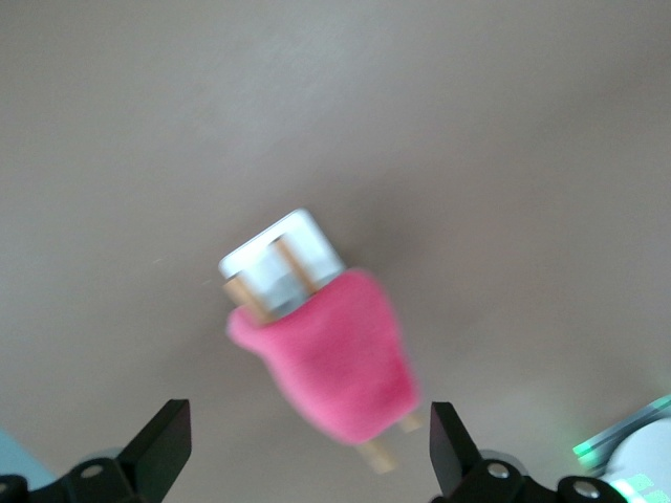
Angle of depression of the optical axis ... 74°
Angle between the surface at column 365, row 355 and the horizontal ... 27°
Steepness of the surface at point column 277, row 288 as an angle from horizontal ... 1°
